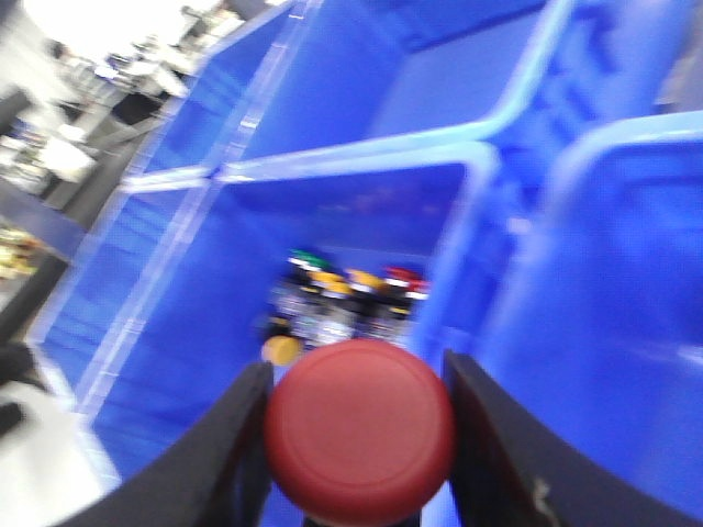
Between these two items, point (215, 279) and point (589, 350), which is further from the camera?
point (215, 279)

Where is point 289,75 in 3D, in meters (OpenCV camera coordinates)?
(-0.075, -0.226, 0.698)

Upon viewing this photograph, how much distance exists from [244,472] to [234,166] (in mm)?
564

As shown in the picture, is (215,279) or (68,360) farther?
(68,360)

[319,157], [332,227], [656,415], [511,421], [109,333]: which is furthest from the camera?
[109,333]

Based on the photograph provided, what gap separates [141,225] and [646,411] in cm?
92.2

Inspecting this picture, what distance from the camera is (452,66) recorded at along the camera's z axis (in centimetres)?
69.8

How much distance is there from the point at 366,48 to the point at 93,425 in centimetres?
58.7

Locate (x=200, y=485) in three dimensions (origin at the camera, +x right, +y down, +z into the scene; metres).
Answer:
(-0.019, 0.030, 0.071)

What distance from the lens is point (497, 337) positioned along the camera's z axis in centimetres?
25.7

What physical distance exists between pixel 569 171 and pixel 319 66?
1.702 feet

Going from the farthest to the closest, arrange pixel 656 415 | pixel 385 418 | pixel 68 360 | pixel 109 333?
pixel 109 333 > pixel 68 360 > pixel 656 415 > pixel 385 418

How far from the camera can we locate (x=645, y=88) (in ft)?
1.333

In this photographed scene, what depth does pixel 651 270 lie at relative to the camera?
1.018 ft

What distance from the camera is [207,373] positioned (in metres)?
0.663

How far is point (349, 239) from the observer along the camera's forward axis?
584 mm

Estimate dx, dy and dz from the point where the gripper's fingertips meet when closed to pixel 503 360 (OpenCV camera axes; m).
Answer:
(0.068, 0.018, 0.130)

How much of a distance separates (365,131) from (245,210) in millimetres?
231

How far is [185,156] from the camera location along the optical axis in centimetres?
106.9

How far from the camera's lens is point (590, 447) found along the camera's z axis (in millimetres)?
291

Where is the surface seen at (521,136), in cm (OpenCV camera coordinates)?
(10.6, -7.0, 33.1)

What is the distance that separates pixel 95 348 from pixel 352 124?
643mm

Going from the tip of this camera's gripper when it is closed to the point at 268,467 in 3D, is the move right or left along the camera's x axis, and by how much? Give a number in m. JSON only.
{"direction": "left", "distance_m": 0.017}

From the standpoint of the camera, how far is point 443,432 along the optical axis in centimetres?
10.2

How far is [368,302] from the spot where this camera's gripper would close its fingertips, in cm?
41.7

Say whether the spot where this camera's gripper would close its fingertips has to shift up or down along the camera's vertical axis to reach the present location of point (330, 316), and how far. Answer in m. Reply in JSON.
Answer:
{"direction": "down", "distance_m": 0.037}

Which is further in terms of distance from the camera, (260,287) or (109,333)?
(109,333)
